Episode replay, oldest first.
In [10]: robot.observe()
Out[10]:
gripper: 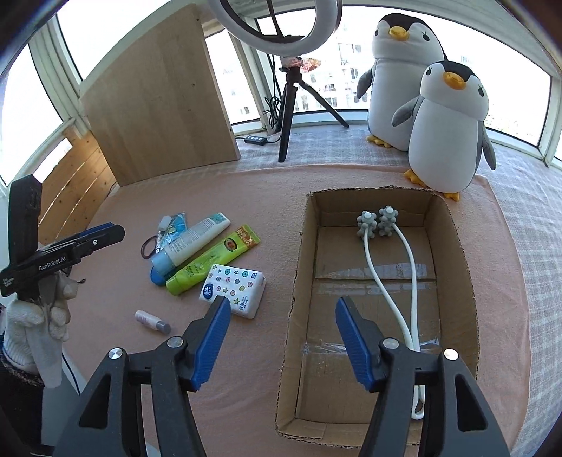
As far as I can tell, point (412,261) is 20.3 cm from the camera.
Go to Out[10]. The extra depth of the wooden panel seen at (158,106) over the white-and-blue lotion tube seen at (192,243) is 7.7 cm.
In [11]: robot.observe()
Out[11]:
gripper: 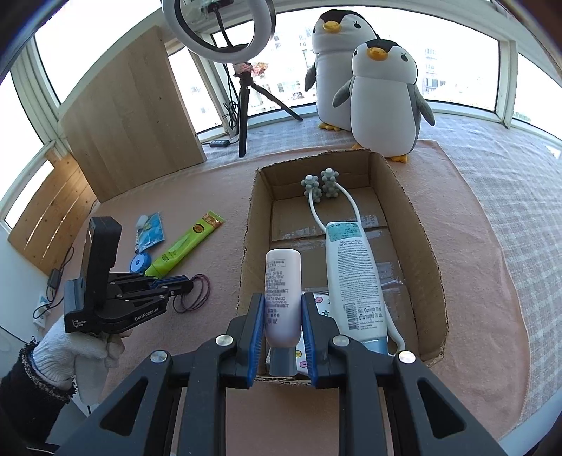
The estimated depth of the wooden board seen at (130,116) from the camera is 39.9 cm.
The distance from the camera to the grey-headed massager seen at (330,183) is 27.4 cm.
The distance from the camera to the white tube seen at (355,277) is 17.2 cm.
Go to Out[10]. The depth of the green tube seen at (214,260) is 30.3 cm.
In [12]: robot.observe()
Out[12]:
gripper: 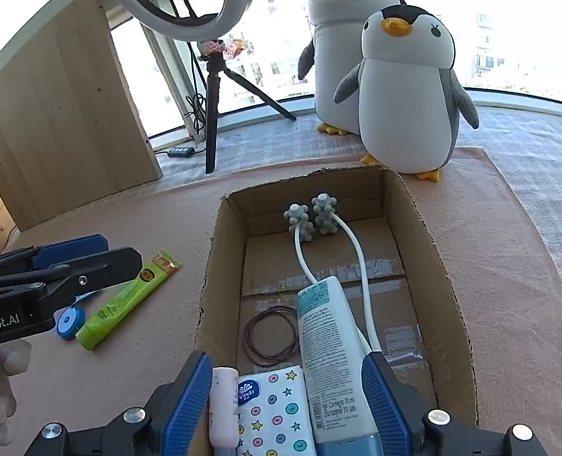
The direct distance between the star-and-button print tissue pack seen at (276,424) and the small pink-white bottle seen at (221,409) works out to 3.7 cm.
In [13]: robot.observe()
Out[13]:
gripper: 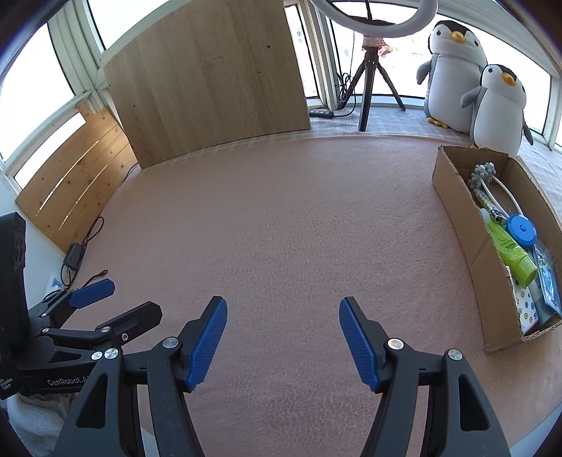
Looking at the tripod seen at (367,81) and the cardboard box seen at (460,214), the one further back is the tripod.
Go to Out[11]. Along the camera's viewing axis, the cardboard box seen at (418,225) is 17.6 cm out.
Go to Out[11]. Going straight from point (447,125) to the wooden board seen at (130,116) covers 82.8 cm.
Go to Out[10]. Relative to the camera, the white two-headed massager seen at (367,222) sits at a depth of 23.0 cm.
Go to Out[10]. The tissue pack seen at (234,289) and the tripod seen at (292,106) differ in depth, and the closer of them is the tissue pack.
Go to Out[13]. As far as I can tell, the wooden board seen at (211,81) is 37.1 cm from the camera.
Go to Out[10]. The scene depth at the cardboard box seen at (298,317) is 20.0 cm.
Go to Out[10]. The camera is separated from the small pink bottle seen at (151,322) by 26.3 cm.
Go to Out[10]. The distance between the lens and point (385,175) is 32.9 cm.
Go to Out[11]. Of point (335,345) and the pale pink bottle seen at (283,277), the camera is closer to point (335,345).
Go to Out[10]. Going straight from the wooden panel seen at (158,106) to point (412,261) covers 60.1 cm.
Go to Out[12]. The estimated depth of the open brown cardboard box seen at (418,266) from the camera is 22.2 cm.
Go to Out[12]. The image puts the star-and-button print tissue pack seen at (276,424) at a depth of 16.0 cm.
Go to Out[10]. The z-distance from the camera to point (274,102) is 40.9 cm.
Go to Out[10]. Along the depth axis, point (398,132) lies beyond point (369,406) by 16.4 cm.
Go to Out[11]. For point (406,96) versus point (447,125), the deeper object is point (447,125).
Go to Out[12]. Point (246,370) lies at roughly 22.6 cm from the camera.
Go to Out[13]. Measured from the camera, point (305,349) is 18.7 cm away.
